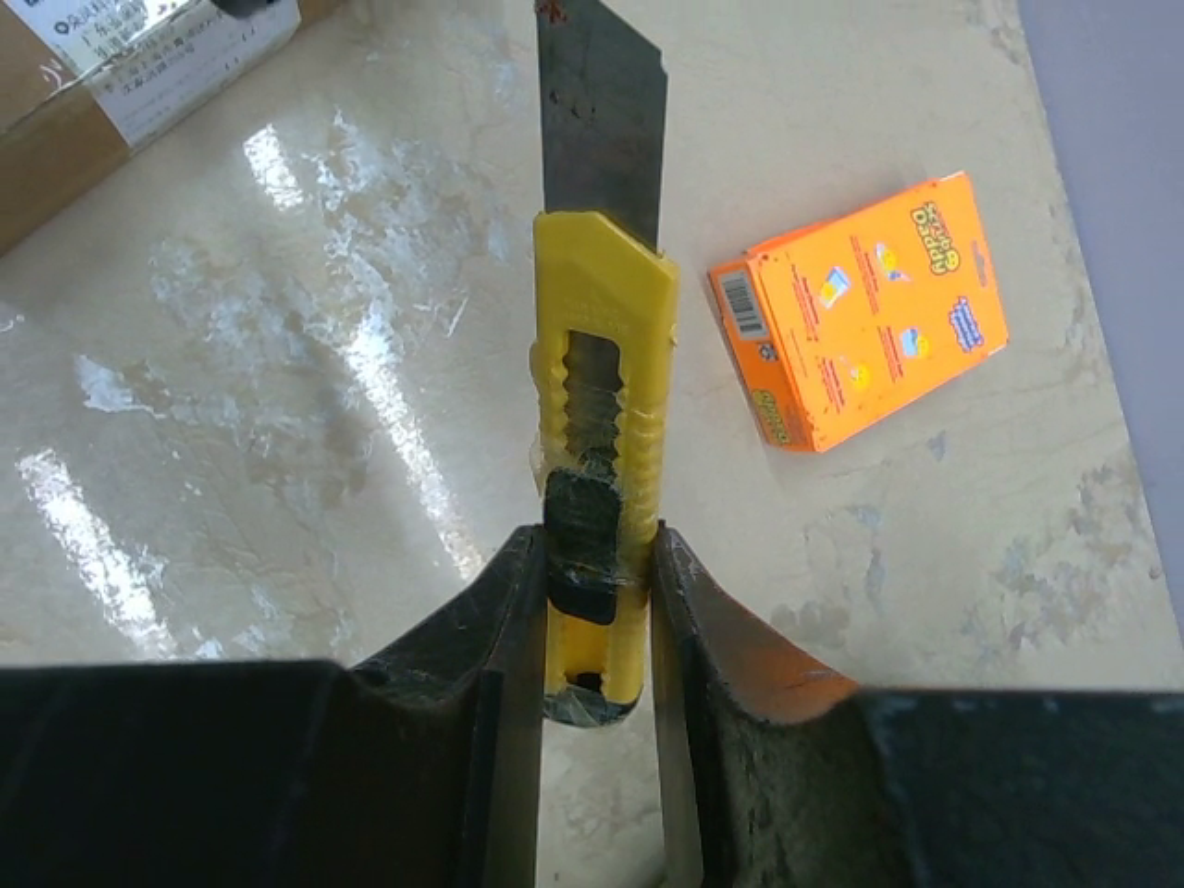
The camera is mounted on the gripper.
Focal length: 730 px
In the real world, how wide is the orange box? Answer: 10.3 centimetres.
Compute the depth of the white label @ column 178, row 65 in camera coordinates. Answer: 23.4 centimetres.
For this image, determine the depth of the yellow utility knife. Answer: 10.6 centimetres.
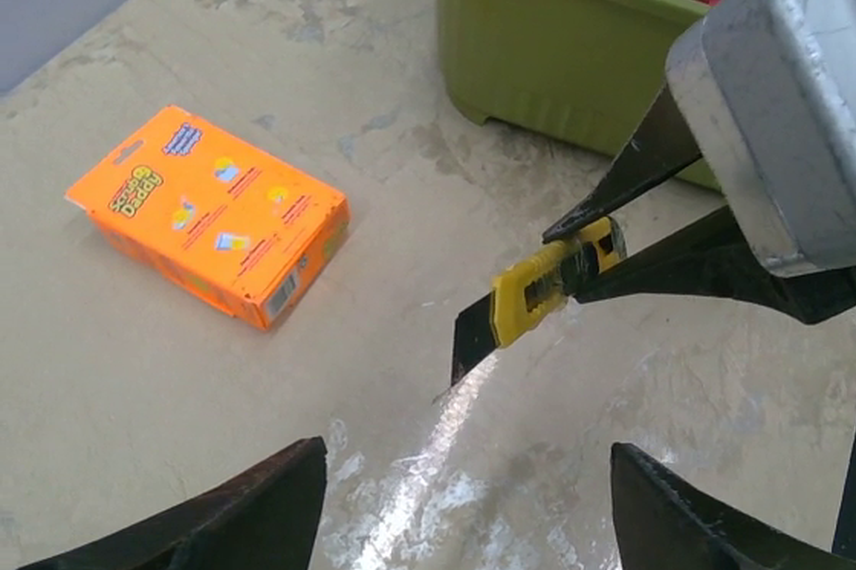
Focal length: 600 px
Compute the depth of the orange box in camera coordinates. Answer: 39.3 centimetres.
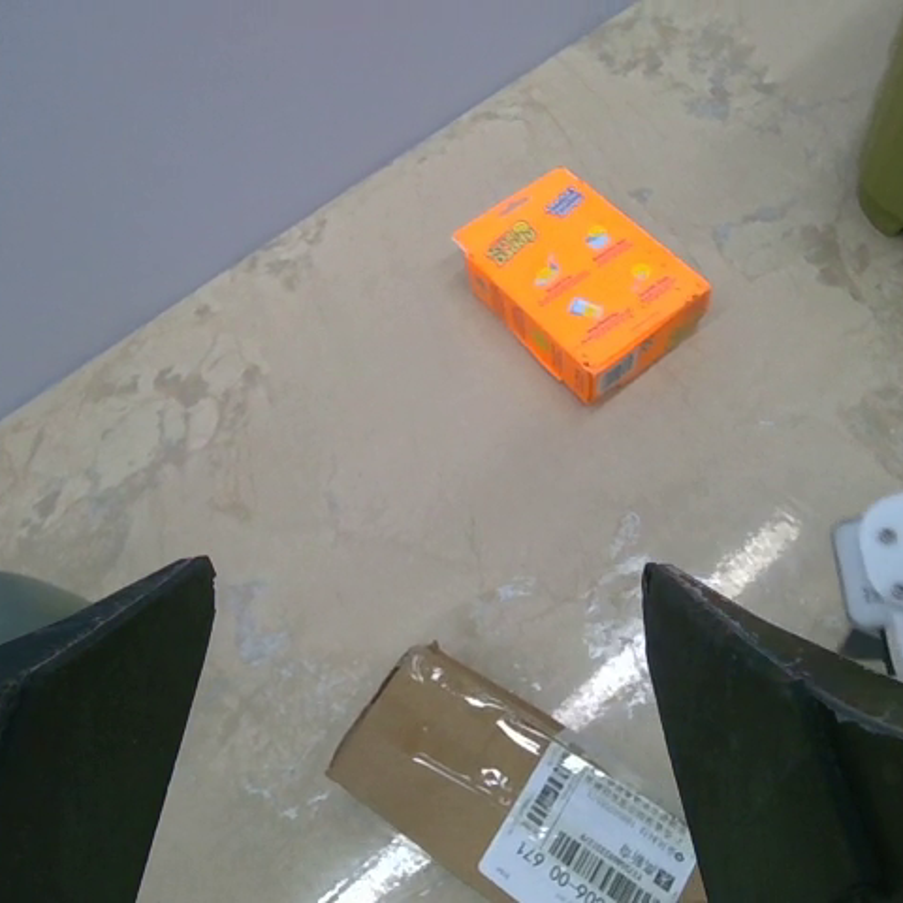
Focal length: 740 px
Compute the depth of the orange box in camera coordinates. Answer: 47.5 centimetres.
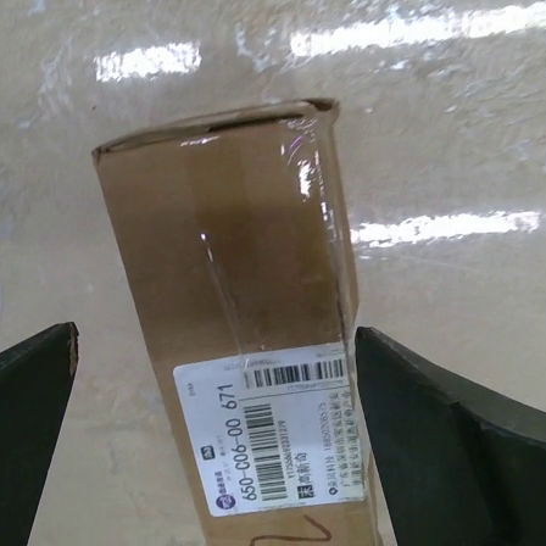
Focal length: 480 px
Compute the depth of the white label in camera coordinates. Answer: 18.2 centimetres.
